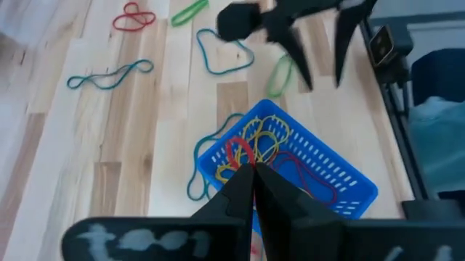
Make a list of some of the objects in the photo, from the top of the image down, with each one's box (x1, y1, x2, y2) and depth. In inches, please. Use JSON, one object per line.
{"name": "green rubber band", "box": [266, 54, 294, 98], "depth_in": 13.8}
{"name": "teal rubber band", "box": [67, 59, 154, 90], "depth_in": 15.0}
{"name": "blue plastic basket", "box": [198, 99, 378, 219], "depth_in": 9.7}
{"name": "teal rubber band", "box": [187, 113, 243, 202], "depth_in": 12.8}

